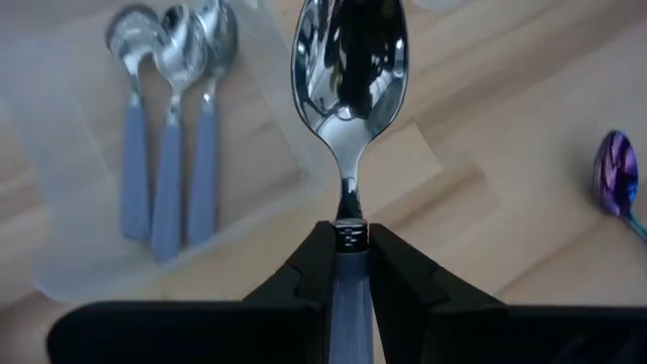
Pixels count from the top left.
The blue-grey handle at <135, 192>, length end to end? [centimetres]
9
need distance the purple spoon at <617, 166> to the blue-grey handle at <135, 192>
[centimetres]
32
Can you tell how far the purple spoon at <617, 166> is from the camera? [centimetres]
23
i need the depth for the blue-grey handle at <135, 192>
[centimetres]
20
